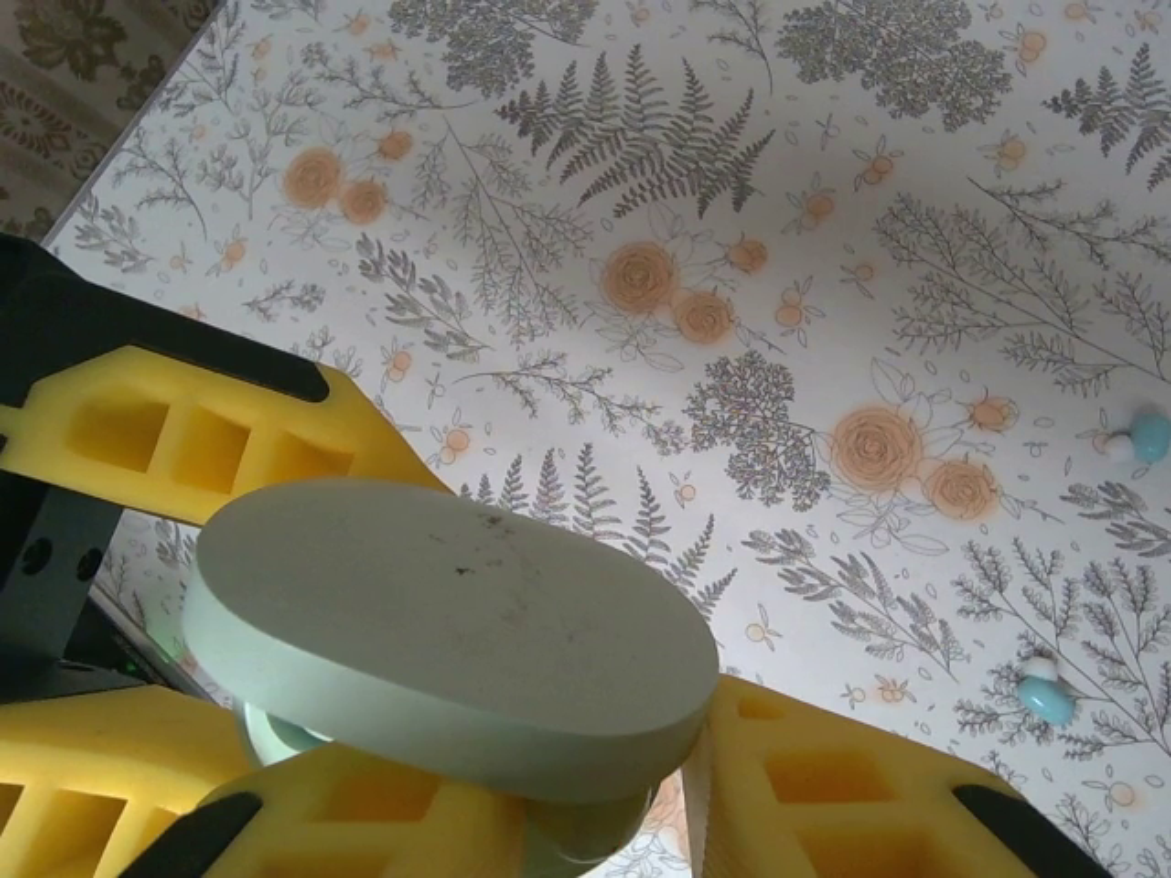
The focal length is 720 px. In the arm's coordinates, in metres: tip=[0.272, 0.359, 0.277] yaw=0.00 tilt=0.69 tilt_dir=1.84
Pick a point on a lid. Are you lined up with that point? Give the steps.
Lid: pixel (449, 631)
Spot straight below the gripper: (599, 710)
Error right in the picture ~ -0.010 m
Error up in the picture ~ 0.012 m
Picture right, in the arm's axes = (cos(yaw), sin(yaw)) = (cos(0.00), sin(0.00)) = (1.000, 0.000)
Picture up, in the arm's axes = (-sin(yaw), cos(yaw)) = (0.000, 1.000)
Move = error right * picture right + error up * picture up = -0.010 * (1.000, 0.000) + 0.012 * (0.000, 1.000) = (-0.010, 0.012) m
Goal = tip + move = (0.272, 0.359) + (-0.010, 0.012) = (0.262, 0.371) m
Length of the move = sqrt((-0.010)**2 + 0.012**2) = 0.016 m
Lined up (within 0.02 m)? 0.016 < 0.02, so yes
